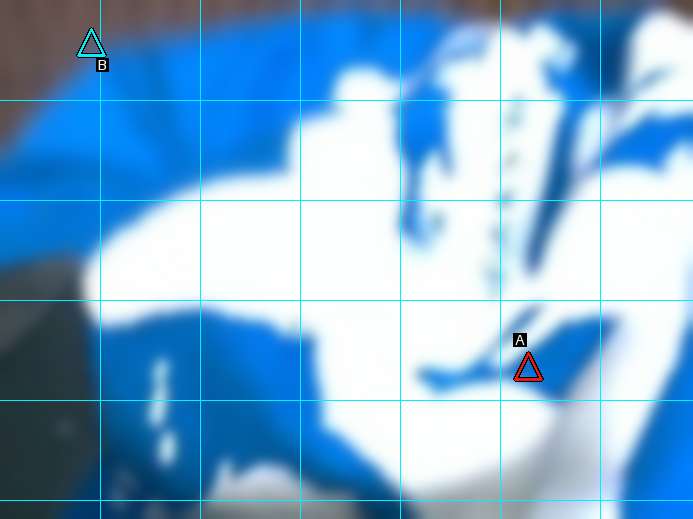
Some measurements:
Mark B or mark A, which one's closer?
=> mark A
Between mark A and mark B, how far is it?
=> around 169 millimetres
